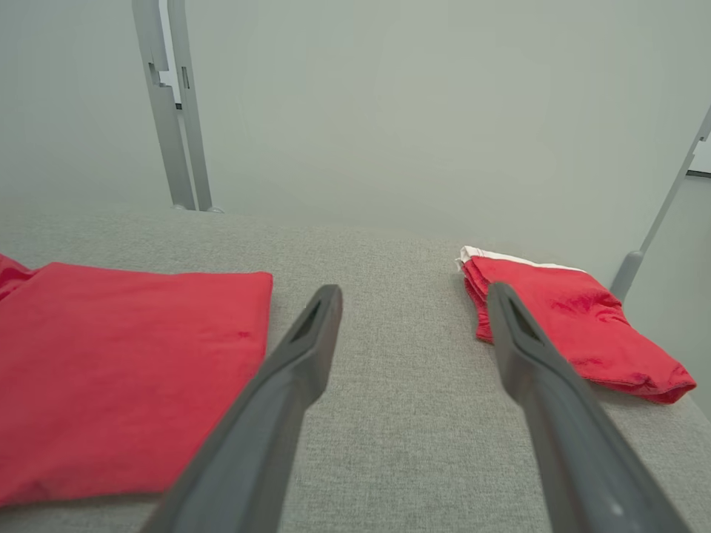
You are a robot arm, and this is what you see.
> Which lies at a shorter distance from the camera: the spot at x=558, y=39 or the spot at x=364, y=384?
The spot at x=364, y=384 is the nearer one.
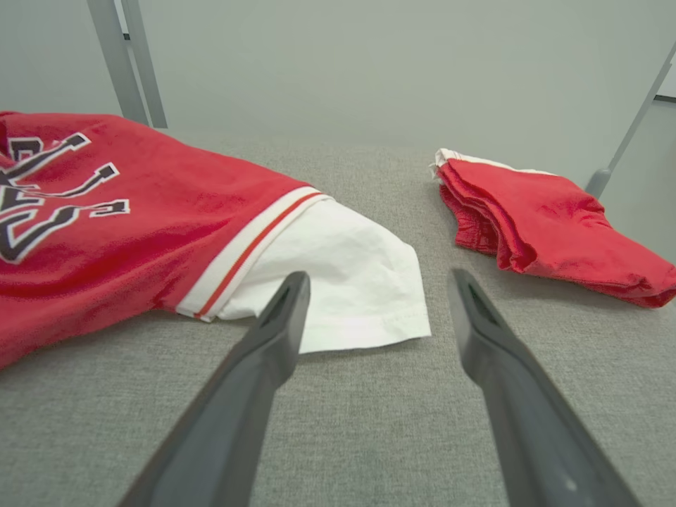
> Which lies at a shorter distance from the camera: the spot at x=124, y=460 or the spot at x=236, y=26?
The spot at x=124, y=460 is the nearer one.
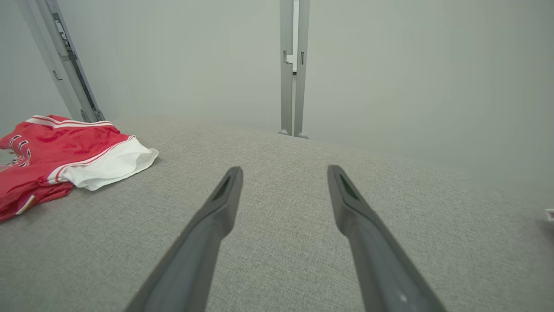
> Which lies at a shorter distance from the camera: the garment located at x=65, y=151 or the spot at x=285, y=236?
The spot at x=285, y=236 is the nearer one.
